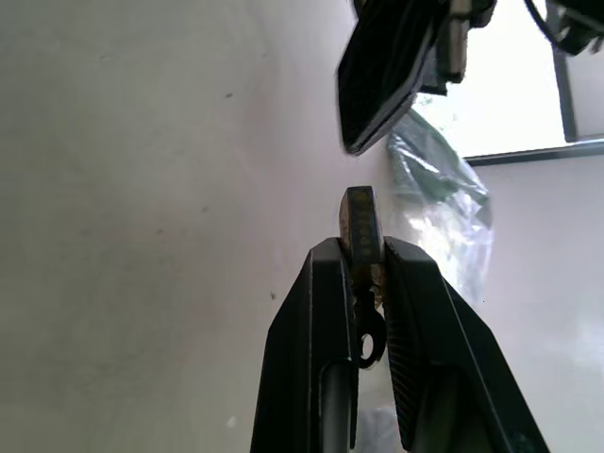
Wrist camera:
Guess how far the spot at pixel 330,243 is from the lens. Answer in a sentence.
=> The estimated depth of the spot at pixel 330,243 from the camera is 94 mm.
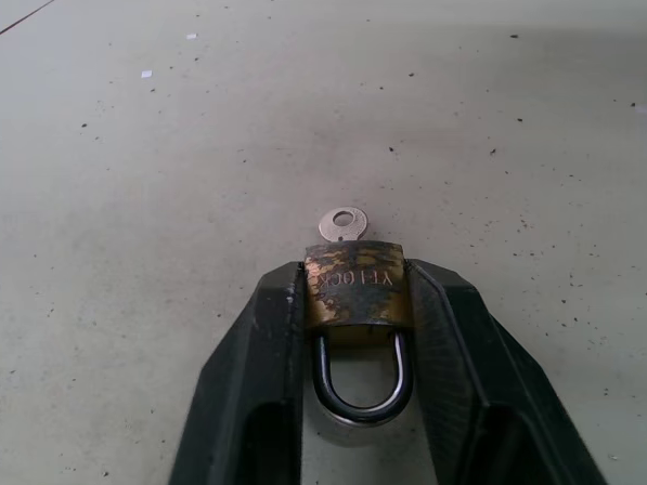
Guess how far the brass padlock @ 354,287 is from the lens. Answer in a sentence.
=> The estimated depth of the brass padlock @ 354,287 from the camera is 90 mm.
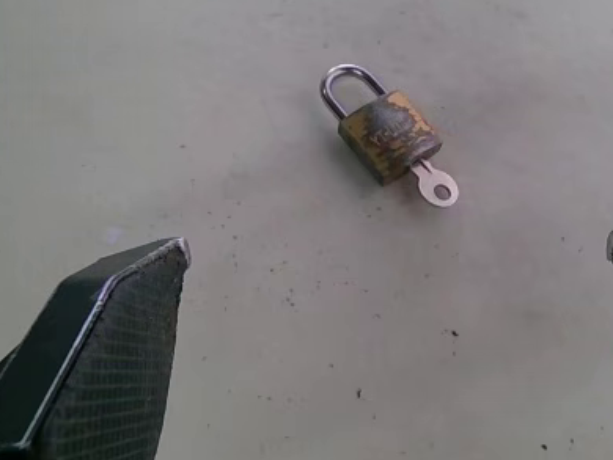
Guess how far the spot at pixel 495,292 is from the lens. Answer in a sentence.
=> The estimated depth of the spot at pixel 495,292 from the camera is 170 mm.
